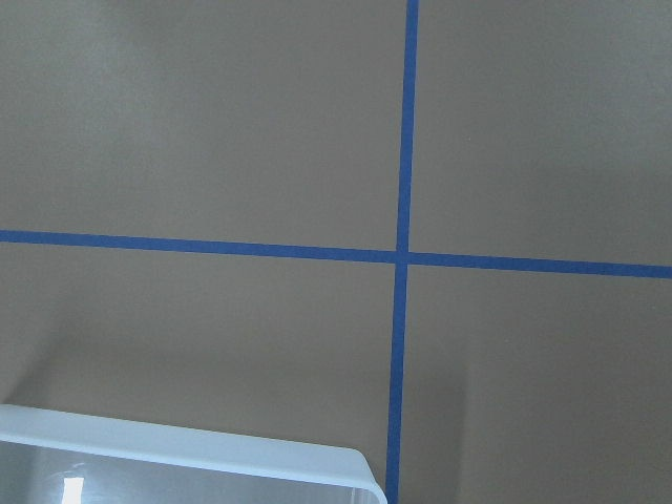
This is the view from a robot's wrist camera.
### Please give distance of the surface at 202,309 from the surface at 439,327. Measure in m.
about 0.193 m

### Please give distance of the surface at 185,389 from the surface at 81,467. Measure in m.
about 0.102 m

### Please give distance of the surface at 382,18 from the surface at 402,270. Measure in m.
about 0.219 m

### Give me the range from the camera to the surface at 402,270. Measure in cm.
about 39.8 cm

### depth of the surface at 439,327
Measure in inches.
about 15.4 in

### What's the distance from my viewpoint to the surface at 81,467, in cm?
about 38.7 cm

